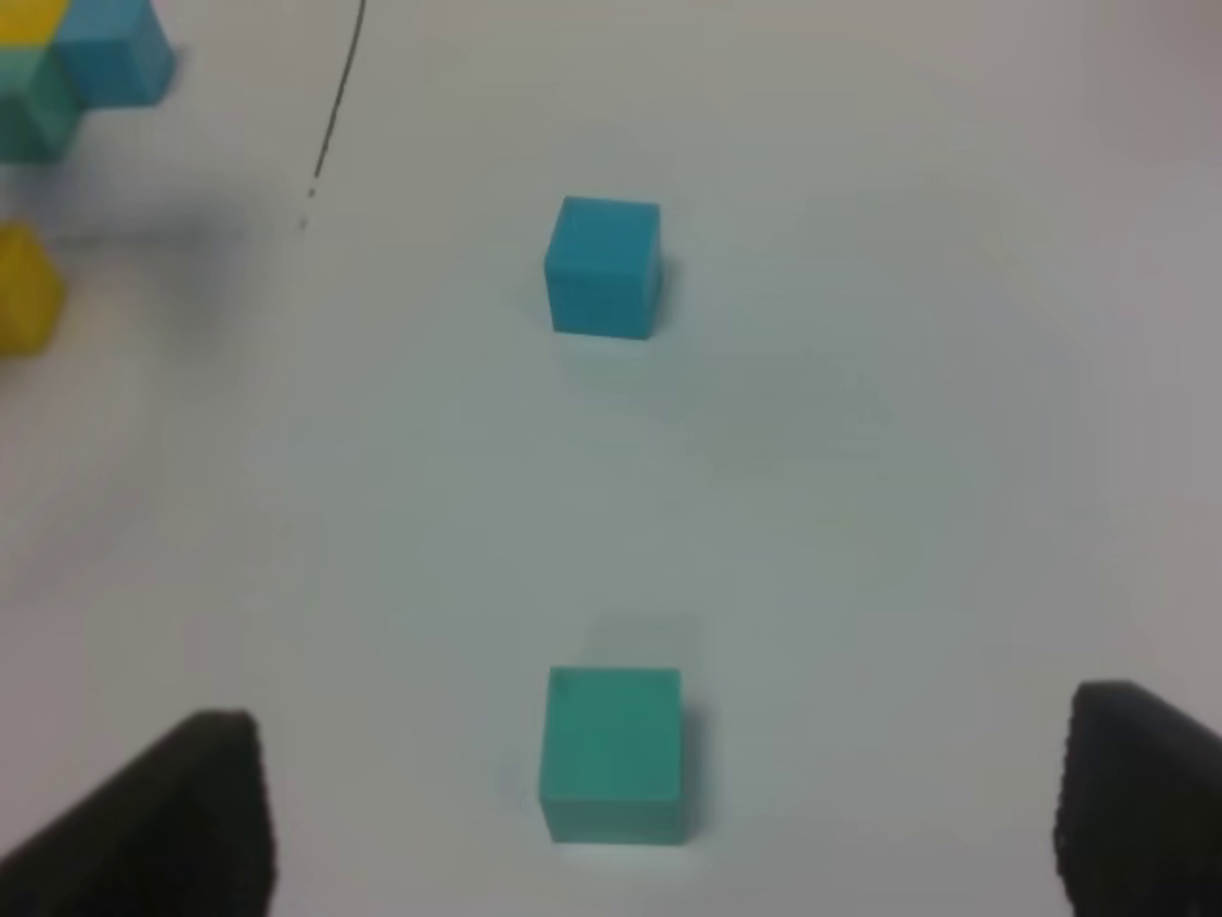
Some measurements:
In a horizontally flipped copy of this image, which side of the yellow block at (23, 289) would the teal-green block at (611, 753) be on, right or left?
Left.
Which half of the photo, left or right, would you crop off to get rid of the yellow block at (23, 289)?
Left.
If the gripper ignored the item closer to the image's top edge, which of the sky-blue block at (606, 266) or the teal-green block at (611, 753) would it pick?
The teal-green block.
